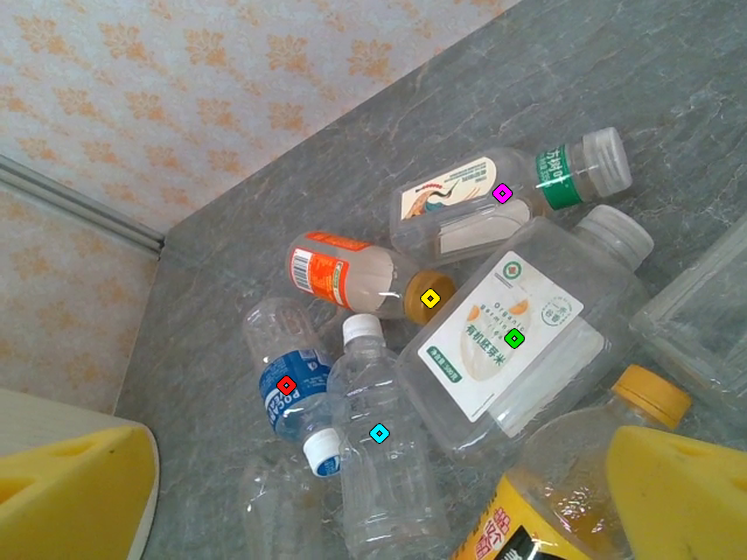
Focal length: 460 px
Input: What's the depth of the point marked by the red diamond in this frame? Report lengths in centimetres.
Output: Approximately 34.3cm
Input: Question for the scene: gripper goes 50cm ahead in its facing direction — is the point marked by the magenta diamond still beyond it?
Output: Nope
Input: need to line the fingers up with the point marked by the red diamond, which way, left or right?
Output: Left
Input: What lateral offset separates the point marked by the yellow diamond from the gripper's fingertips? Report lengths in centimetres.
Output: 3.6cm right
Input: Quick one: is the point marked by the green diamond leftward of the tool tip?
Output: Nope
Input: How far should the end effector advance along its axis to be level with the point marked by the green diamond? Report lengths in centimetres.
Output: Approximately 14.4cm
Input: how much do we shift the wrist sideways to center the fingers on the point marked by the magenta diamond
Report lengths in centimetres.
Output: 8.0cm right
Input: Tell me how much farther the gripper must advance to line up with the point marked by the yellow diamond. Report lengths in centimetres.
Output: Approximately 21.4cm
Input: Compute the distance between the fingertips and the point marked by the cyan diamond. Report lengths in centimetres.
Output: Approximately 20.3cm
